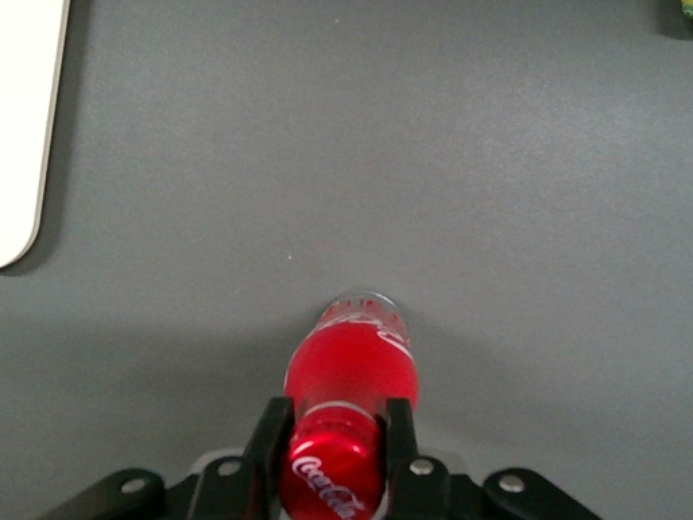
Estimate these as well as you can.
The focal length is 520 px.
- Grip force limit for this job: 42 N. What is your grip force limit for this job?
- 42 N.
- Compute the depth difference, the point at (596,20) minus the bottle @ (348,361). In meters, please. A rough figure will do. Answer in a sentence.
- In this image, the point at (596,20) is behind the bottle @ (348,361) by roughly 0.11 metres.
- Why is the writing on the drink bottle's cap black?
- It isn't black; it's white.
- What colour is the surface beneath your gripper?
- The surface is grey.
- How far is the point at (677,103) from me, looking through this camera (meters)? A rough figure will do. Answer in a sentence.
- From the viewpoint of this photo, the point at (677,103) is 0.29 metres away.
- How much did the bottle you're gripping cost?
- I can't tell its price from a photo.
